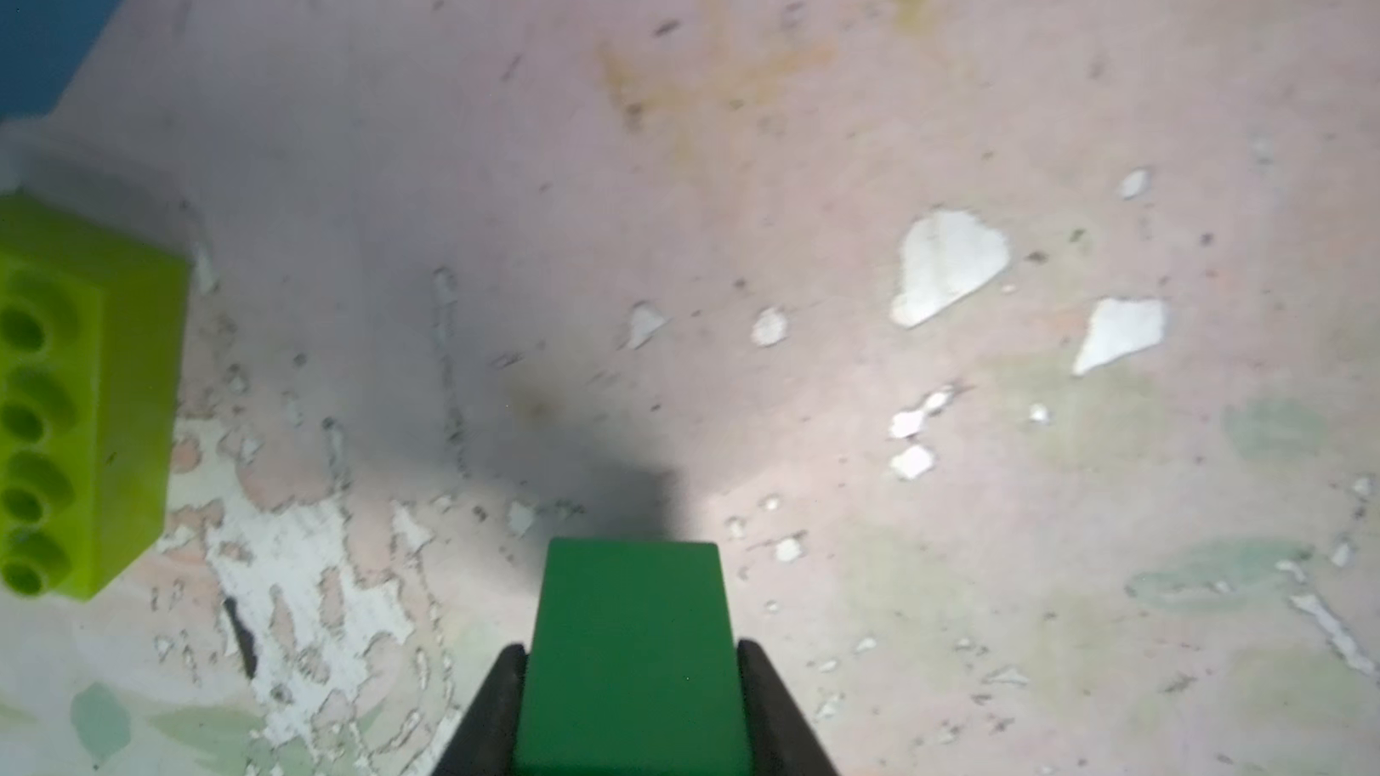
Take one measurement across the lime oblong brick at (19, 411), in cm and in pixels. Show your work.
Real size ≈ 6.4 cm
Edge pixels: (2, 583), (40, 200)
Size in the image = √((40 - 2)² + (583 - 200)²) = 385 px
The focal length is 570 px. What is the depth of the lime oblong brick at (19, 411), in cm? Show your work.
Distance from the camera = focal length × real size / size in the image = 570 × 6.4 / 385 = 9.5 cm
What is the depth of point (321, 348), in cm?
10.9
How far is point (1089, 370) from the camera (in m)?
0.104
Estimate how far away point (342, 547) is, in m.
0.125
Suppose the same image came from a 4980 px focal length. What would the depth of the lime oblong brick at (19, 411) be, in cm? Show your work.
Distance from the camera = focal length × real size / size in the image = 4980 × 6.4 / 385 = 82.8 cm
